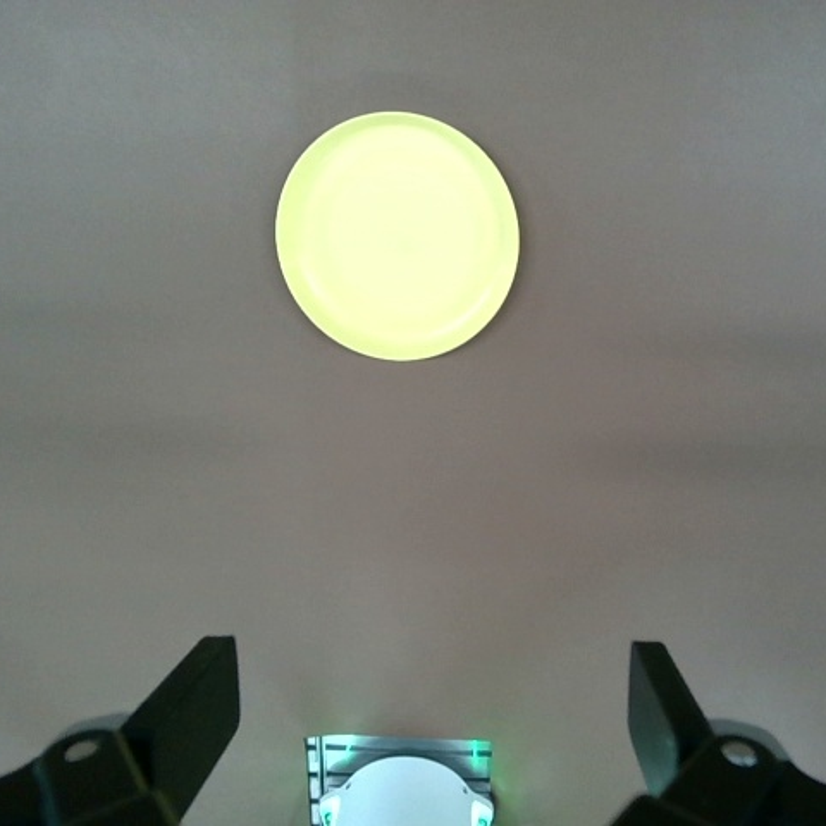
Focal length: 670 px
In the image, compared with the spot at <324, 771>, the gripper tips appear higher.
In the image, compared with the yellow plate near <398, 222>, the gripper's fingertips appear lower.
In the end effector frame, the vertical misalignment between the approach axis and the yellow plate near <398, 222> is 17 cm up.
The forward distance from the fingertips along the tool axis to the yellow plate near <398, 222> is 37 cm.
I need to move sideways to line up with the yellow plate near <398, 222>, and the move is 5 cm left.
